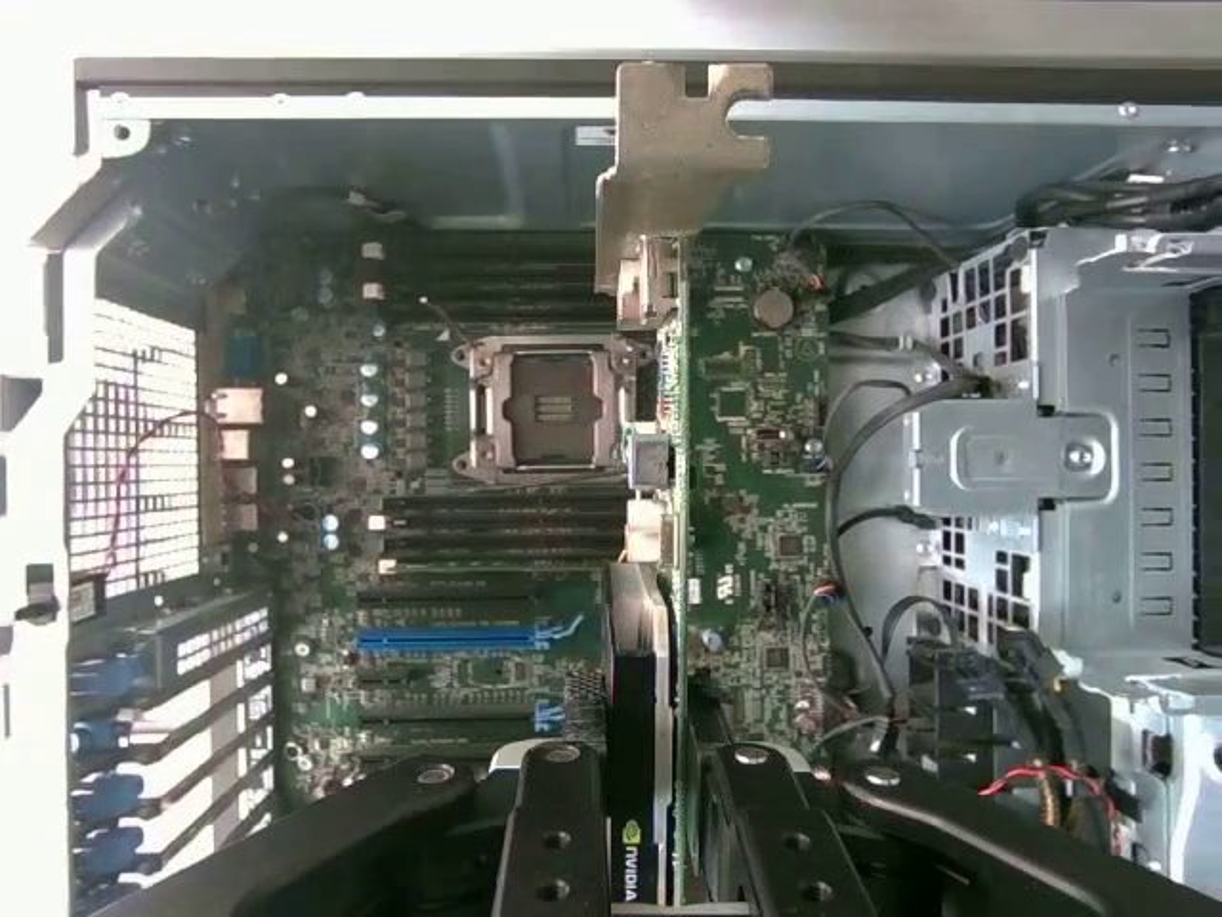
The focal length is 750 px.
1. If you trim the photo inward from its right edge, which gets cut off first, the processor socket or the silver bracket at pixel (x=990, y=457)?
the silver bracket
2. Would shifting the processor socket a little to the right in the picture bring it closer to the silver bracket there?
yes
